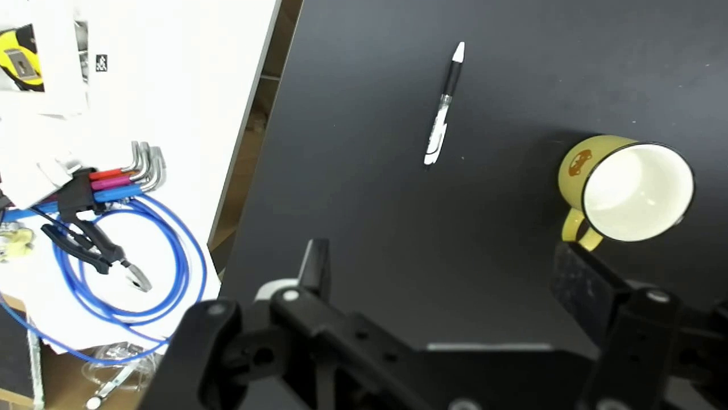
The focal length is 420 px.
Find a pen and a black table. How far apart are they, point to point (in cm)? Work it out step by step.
Pen: at (443, 106), depth ≈ 44.3 cm
Black table: at (369, 170), depth ≈ 48.2 cm
Offset in the image plane ≈ 10.1 cm
Depth offset = 48.2 - 44.3 = 3.9 cm
Total distance = √(offset in the image plane² + depth offset²) = √(10.1² + 3.9²) = 10.8 cm
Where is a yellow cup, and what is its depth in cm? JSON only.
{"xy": [623, 188], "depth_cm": 37.7}
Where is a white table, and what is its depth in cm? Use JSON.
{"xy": [199, 130], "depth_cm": 51.0}
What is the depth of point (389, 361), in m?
0.083
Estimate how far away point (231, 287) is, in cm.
55.4
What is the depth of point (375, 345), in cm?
8.8
